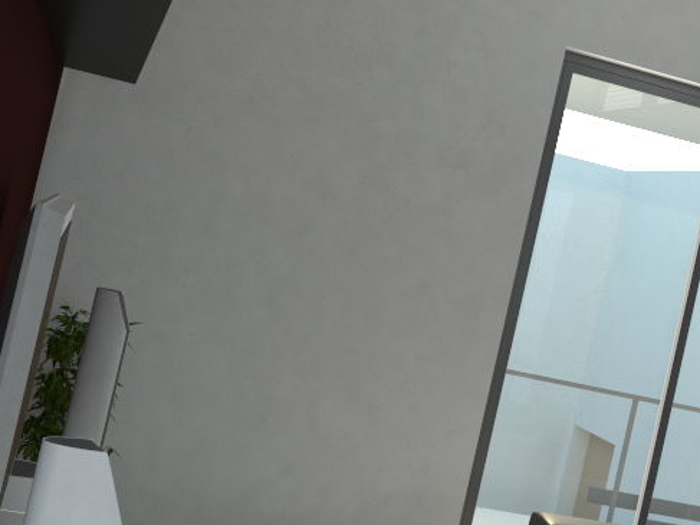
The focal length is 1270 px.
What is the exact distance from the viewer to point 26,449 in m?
5.19

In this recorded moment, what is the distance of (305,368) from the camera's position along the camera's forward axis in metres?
5.99

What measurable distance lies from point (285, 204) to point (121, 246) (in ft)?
2.47

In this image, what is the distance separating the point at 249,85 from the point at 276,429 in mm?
1588

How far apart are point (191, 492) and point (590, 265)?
2217 mm

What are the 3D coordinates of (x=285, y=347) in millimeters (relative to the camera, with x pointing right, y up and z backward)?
(-295, -391, -5964)

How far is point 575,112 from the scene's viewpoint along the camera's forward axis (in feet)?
20.6

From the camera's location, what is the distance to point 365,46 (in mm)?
5942

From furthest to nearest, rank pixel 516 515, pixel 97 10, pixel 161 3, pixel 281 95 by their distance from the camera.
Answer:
pixel 516 515, pixel 281 95, pixel 97 10, pixel 161 3

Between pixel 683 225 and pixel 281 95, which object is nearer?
pixel 281 95

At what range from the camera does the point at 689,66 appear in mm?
6265

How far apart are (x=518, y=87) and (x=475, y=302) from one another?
1.06 meters

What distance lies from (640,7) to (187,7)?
2207mm

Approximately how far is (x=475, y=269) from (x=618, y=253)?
799 millimetres

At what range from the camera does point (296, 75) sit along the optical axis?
5.89 meters

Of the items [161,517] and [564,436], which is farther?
[564,436]

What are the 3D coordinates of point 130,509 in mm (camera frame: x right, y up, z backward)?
(-981, -1108, -5879)

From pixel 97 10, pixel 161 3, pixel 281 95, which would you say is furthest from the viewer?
pixel 281 95

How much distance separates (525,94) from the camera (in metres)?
6.11

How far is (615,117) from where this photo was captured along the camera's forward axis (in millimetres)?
6315

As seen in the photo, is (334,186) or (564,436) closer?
(334,186)

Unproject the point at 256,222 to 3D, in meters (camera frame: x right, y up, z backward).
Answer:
(-0.42, 0.19, -5.90)

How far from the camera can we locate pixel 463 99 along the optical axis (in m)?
6.05
